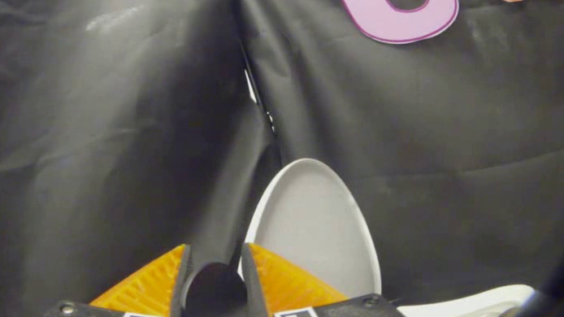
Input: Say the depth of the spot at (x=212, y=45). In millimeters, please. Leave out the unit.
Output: 431
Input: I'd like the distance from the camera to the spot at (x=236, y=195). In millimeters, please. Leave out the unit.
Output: 399
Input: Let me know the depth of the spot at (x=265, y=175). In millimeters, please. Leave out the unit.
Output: 461
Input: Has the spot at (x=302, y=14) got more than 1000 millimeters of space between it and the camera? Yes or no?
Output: No
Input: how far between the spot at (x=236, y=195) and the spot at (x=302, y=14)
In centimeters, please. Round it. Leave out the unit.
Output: 46
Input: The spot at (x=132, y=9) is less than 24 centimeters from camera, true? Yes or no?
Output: No
